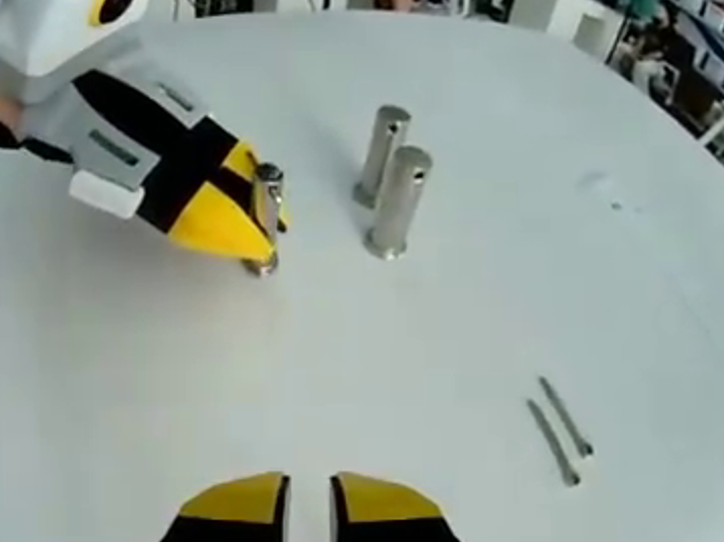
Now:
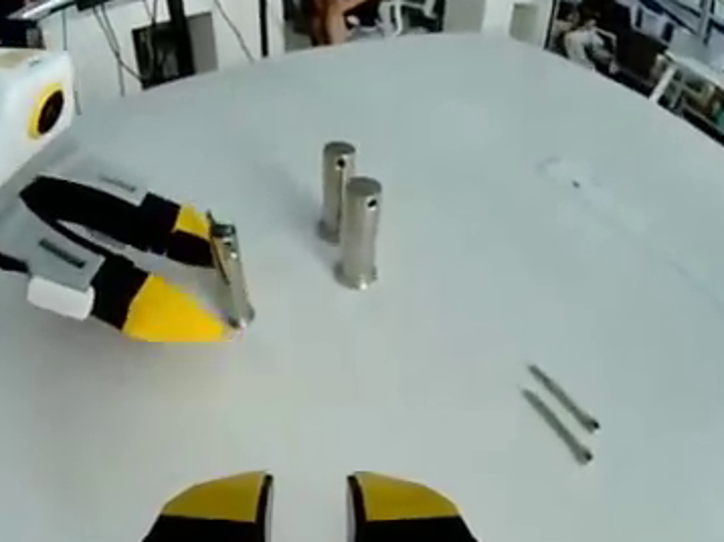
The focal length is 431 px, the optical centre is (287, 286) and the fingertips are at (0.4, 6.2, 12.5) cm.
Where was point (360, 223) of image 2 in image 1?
[402, 193]
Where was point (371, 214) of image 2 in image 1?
[415, 186]
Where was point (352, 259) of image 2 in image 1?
[384, 229]
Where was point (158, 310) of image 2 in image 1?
[208, 221]
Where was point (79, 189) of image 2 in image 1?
[134, 93]
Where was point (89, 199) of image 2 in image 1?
[144, 105]
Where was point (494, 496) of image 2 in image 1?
[479, 501]
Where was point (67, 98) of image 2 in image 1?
out of view
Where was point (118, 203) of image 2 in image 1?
[171, 120]
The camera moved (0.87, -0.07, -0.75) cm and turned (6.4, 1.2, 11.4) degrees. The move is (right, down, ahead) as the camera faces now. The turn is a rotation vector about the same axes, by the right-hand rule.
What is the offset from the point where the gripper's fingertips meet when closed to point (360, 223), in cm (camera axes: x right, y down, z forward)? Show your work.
In image 1: (402, 193)
Lens distortion: too large to triangulate
Depth by eye ≈ 22.1 cm
Right of the camera = (x − centre x) × depth / focal length = (360 − 287) × 22.1 / 431 = 3.7 cm
Down from the camera = (y − centre y) × depth / focal length = (223 − 286) × 22.1 / 431 = -3.2 cm
Offset = (right, down, depth) − fingertips = (3.7, -3.2, 22.1) − (0.4, 6.2, 12.5) = (3.3, -9.4, 9.6) cm
Would the fingertips close on that exact spot? no
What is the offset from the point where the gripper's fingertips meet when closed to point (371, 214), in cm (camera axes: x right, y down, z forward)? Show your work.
In image 1: (415, 186)
Lens distortion: too large to triangulate
Depth by eye ≈ 21.7 cm
Right of the camera = (x − centre x) × depth / focal length = (371 − 287) × 21.7 / 431 = 4.2 cm
Down from the camera = (y − centre y) × depth / focal length = (214 − 286) × 21.7 / 431 = -3.6 cm
Offset = (right, down, depth) − fingertips = (4.2, -3.6, 21.7) − (0.4, 6.2, 12.5) = (3.8, -9.8, 9.2) cm
Would the fingertips close on that exact spot? no
